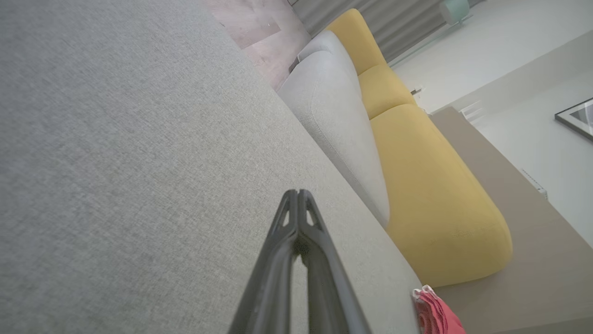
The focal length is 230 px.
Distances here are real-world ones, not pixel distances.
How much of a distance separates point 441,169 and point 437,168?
0.65 inches

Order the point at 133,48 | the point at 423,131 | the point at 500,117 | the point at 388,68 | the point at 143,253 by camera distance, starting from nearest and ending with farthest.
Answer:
the point at 143,253 < the point at 133,48 < the point at 423,131 < the point at 500,117 < the point at 388,68

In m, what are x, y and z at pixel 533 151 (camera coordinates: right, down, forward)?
(1.432, -0.157, 1.303)

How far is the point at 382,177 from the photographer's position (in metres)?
0.990

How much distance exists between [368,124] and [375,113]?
0.494 meters

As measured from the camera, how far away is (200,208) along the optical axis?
167 mm

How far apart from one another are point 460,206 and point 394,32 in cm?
322.5

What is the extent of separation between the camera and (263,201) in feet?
0.728

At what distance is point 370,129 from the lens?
1285mm

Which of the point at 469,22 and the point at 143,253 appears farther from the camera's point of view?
the point at 469,22

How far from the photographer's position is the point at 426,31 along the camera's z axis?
302.5 cm

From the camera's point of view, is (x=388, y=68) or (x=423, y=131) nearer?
(x=423, y=131)

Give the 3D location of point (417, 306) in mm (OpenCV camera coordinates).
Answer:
(256, 275, 471)

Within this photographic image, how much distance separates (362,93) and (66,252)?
2.217m

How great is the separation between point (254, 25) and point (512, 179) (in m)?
1.759

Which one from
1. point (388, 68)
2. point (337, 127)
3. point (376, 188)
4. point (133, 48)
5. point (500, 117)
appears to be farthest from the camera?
point (388, 68)

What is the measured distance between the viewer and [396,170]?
110.5cm

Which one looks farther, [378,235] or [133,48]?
[378,235]

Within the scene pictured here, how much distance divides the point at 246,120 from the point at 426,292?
49.8 centimetres

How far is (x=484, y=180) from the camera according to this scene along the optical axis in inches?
44.50

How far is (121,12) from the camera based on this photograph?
7.43 inches

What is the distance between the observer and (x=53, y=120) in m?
0.118

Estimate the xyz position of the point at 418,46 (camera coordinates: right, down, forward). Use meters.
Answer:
(1.671, -1.803, 3.047)
